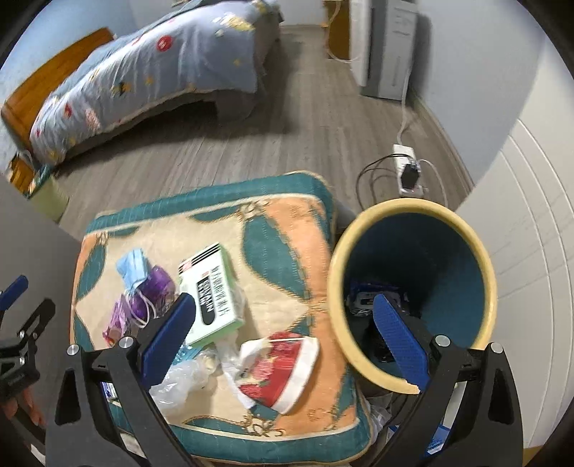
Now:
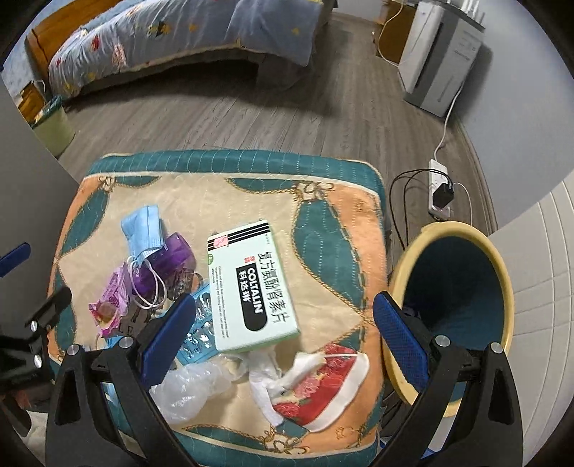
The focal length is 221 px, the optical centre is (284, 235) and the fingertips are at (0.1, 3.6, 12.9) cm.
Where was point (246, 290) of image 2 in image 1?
[202, 297]
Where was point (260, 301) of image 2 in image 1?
[211, 302]
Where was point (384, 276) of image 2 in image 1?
[326, 267]
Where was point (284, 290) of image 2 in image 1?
[227, 291]
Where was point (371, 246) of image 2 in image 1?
[309, 243]
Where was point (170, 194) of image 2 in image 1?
[150, 238]
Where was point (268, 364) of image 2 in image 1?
[232, 354]
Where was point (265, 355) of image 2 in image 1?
[228, 347]
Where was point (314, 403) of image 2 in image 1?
[272, 384]
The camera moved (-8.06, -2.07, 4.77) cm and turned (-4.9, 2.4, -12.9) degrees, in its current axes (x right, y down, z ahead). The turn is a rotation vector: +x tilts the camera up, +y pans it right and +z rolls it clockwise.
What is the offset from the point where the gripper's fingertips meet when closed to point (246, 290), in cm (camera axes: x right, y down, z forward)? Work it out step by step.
In image 1: (202, 297)
Lens distortion: too large to triangulate
Depth ≈ 18.5 cm
Right of the camera ≈ -3.3 cm
Down from the camera ≈ 4.8 cm
From the fingertips = (right, down, depth) - fingertips = (-3.3, 4.8, 18.5) - (0.1, 3.6, 12.9) = (-3.4, 1.2, 5.6) cm
Between the fingers? no
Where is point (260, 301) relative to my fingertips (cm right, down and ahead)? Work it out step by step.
In image 1: (211, 302)
Lens distortion: too large to triangulate
Depth ≈ 17.6 cm
Right of the camera = (x - centre x) × depth / focal length = (260 - 284) × 17.6 / 221 = -1.9 cm
Down from the camera = (y - centre y) × depth / focal length = (301 - 235) × 17.6 / 221 = 5.3 cm
From the fingertips = (right, down, depth) - fingertips = (-1.9, 5.3, 17.6) - (0.1, 3.6, 12.9) = (-2.0, 1.7, 4.7) cm
Between the fingers? no
